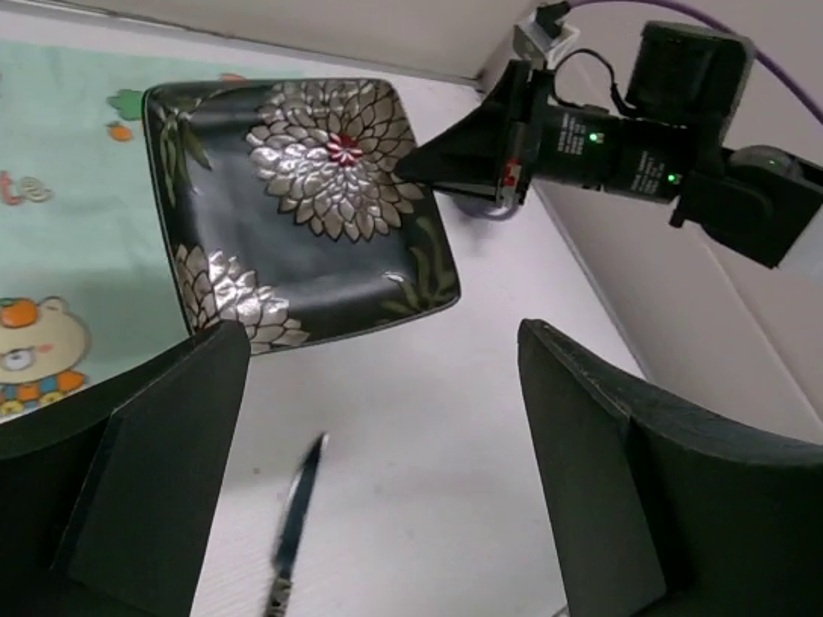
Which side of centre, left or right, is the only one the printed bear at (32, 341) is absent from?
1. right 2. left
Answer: 1
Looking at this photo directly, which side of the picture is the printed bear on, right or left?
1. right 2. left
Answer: 2
